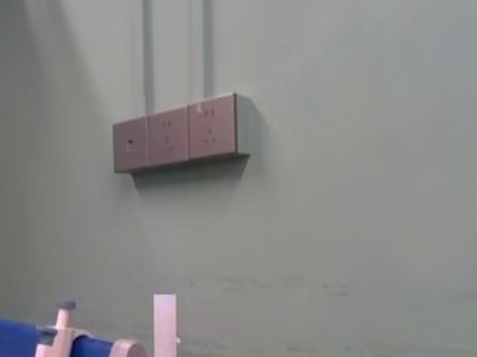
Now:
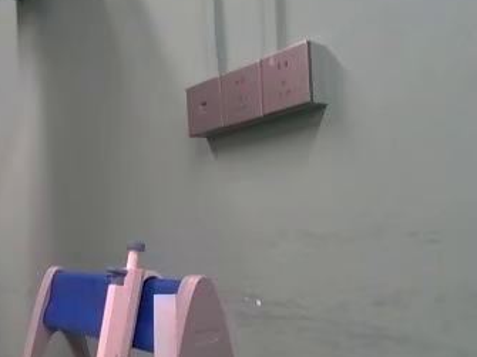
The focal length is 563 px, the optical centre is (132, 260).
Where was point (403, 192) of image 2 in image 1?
[318, 246]
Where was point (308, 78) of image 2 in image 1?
[233, 130]
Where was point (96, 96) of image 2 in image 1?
[18, 119]
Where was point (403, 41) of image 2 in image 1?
[322, 104]
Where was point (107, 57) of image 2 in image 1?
[31, 81]
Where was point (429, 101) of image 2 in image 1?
[343, 163]
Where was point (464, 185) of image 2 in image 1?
[373, 245]
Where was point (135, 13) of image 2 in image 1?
[63, 41]
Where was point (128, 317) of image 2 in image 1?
out of view
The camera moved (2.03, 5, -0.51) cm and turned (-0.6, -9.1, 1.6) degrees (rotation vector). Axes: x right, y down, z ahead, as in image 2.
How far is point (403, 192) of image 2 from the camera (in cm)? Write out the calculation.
Match in image 1: (318, 246)
Lens distortion: small
Without the rotation = (318, 246) rotated by (0.6, 9.1, -1.6) degrees = (423, 232)
Disparity in y = 232 - 192 = 40 px
Pixels from centre = 232 - 260 = -28 px
Depth = (focal length * move down - pixels from centre * move ahead) / disparity = (563 * 5 - (-28) * (-0.51)) / 40 = (2815 - 14.28) / 40 = 2800.72 / 40 = 70.0 cm
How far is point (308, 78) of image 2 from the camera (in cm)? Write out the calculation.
Match in image 1: (233, 130)
Lens distortion: small
Without the rotation = (233, 130) rotated by (0.6, 9.1, -1.6) degrees = (325, 114)
Disparity in y = 114 - 78 = 36 px
Pixels from centre = 114 - 260 = -146 px
Depth = (focal length * move down - pixels from centre * move ahead) / disparity = (563 * 5 - (-146) * (-0.51)) / 36 = (2815 - 74.46) / 36 = 2740.54 / 36 = 76.1 cm
